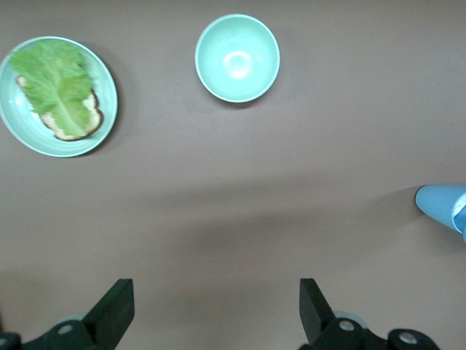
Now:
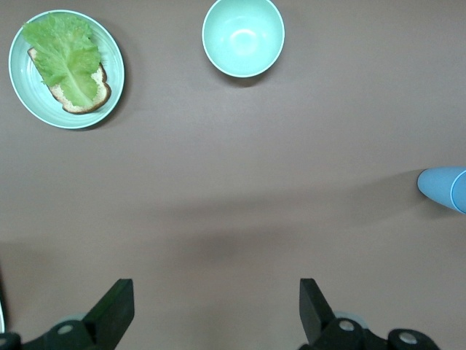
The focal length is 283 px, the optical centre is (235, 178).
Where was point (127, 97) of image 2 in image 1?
[121, 122]
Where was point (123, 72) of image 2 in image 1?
[115, 97]
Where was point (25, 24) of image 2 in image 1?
[13, 52]
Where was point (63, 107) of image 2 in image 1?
[55, 135]
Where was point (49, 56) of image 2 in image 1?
[39, 84]
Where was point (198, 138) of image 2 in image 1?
[194, 161]
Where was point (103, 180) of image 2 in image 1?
[99, 207]
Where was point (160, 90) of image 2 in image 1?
[154, 115]
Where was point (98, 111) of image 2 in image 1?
[91, 137]
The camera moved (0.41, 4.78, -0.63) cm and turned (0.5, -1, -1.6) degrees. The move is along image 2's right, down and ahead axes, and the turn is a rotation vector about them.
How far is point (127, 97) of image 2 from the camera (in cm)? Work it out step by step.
In image 1: (121, 122)
Lens distortion: small
Corrected for the turn = (121, 122) rotated by (-0.5, 1, 1.6) degrees = (128, 122)
Parallax in y = 122 − 97 = 25 px
Pixels from centre = 122 − 178 = -56 px
Depth = (focal length × move down − pixels from centre × move ahead) ÷ parallax = (283 × 4.78 − (-56) × (-0.63)) ÷ 25 = (1352.74 − 35.28) ÷ 25 = 1317.46 ÷ 25 = 52.7 cm
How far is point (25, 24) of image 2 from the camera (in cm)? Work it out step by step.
In image 1: (13, 52)
Lens distortion: small
Corrected for the turn = (13, 52) rotated by (-0.5, 1, 1.6) degrees = (25, 51)
Parallax in y = 51 − 24 = 27 px
Pixels from centre = 51 − 178 = -127 px
Depth = (focal length × move down − pixels from centre × move ahead) ÷ parallax = (283 × 4.78 − (-127) × (-0.63)) ÷ 27 = (1352.74 − 80.01) ÷ 27 = 1272.73 ÷ 27 = 47.1 cm
